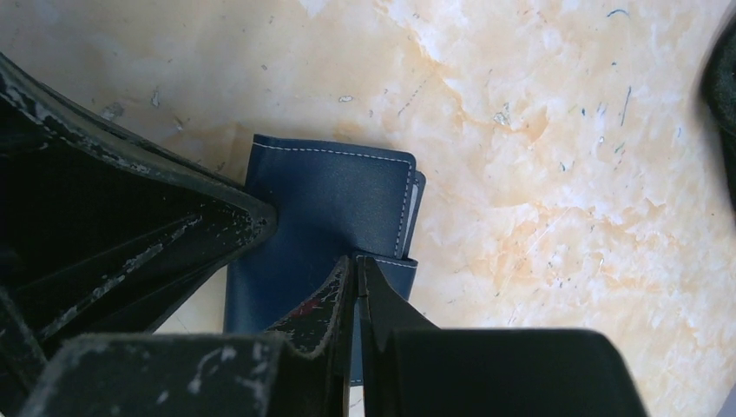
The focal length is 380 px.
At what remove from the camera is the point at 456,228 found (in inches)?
7.80

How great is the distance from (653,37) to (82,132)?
0.980 ft

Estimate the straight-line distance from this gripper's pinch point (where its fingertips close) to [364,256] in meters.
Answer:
0.004

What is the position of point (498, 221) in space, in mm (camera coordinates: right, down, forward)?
(73, 6, 210)

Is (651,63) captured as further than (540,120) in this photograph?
Yes

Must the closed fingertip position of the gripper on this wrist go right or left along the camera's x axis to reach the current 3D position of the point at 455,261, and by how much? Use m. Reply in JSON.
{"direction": "right", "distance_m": 0.051}

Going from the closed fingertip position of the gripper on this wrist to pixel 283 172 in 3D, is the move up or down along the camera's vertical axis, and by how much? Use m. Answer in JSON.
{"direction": "up", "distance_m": 0.034}

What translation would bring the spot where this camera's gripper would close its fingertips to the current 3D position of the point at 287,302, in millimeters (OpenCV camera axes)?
(-28, 16, 2)

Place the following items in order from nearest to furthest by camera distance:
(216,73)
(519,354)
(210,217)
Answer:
(519,354) → (210,217) → (216,73)

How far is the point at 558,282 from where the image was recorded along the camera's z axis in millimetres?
242

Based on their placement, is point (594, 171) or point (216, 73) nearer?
point (216, 73)

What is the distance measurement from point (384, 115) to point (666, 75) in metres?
0.209

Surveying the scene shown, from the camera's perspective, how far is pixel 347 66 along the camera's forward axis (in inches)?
6.16

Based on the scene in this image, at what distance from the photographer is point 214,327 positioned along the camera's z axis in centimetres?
15.6

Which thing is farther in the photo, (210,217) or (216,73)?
(216,73)

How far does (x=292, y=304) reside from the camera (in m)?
0.151

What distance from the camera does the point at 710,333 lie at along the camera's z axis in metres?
0.351

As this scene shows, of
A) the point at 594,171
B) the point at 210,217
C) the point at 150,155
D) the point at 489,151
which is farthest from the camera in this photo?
the point at 594,171

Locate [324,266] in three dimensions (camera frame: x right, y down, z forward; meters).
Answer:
(-0.018, 0.022, 0.152)

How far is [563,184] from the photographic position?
225 mm

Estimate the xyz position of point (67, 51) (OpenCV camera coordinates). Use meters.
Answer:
(-0.096, -0.051, 0.118)

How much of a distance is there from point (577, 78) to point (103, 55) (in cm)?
22.6

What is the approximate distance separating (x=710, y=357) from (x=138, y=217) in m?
0.495

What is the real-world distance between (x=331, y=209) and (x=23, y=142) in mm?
96

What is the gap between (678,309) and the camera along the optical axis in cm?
31.7

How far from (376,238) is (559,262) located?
0.478ft

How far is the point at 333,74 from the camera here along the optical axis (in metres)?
0.155
